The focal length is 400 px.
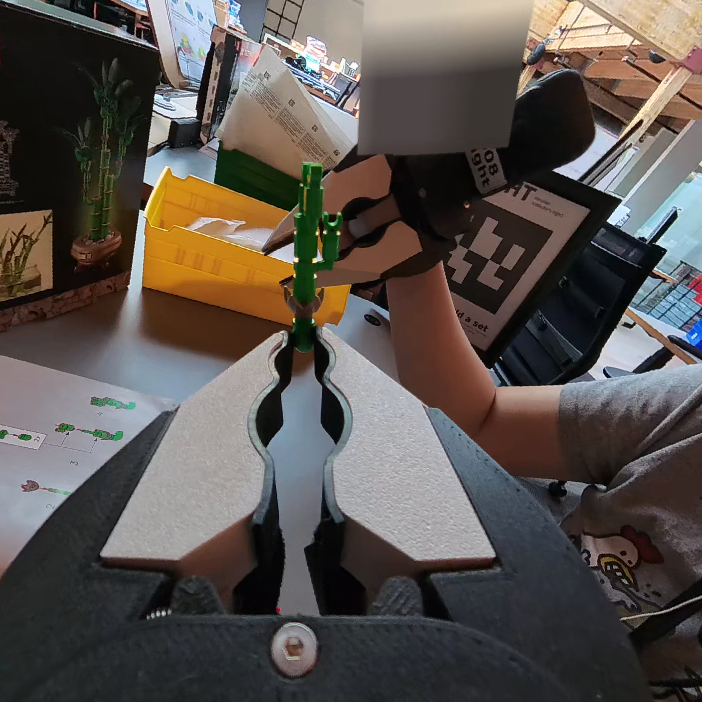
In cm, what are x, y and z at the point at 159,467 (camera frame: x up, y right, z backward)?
(-2.3, -3.9, -7.6)

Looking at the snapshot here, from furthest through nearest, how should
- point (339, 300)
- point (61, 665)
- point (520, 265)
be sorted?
point (520, 265)
point (339, 300)
point (61, 665)

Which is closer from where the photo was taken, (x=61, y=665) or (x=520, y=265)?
(x=61, y=665)

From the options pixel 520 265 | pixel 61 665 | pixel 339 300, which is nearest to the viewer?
pixel 61 665

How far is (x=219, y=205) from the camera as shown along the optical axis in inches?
25.82

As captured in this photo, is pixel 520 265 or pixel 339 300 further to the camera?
pixel 520 265

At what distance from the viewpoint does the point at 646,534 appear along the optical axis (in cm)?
36.0

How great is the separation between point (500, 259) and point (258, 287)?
15.54 inches

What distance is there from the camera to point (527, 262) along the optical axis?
673mm

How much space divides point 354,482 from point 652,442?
391 millimetres

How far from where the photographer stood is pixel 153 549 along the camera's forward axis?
0.061m

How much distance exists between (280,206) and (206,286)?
15.37 inches

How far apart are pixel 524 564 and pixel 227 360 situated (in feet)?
1.500

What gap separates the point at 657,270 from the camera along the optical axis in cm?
552.5

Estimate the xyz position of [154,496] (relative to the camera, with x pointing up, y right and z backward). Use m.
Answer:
(-0.027, -0.037, -0.070)

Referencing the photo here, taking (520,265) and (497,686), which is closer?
(497,686)

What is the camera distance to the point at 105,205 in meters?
0.401

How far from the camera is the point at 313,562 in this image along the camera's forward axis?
0.328 meters

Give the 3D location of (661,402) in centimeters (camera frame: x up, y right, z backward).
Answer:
(-4.5, 26.2, -37.7)

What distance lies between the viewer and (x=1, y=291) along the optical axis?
1.110 ft

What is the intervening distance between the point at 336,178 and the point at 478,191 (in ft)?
0.377

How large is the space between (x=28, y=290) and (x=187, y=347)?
167 millimetres

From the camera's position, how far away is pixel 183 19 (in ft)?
3.664
